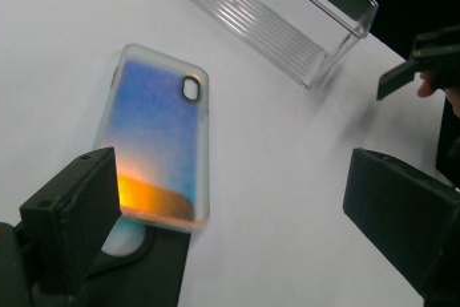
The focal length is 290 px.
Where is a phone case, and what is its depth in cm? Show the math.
Location: (153, 128)
Edge pixels: (97, 138), (206, 138)
Span in the image = 206 - 97 = 109 px
True span: about 8.0 cm
Depth = focal length * true span / span in the image = 290 * 8.0 / 109 = 21.3 cm
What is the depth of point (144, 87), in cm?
22.4
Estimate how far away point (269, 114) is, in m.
0.268
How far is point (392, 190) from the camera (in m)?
0.080
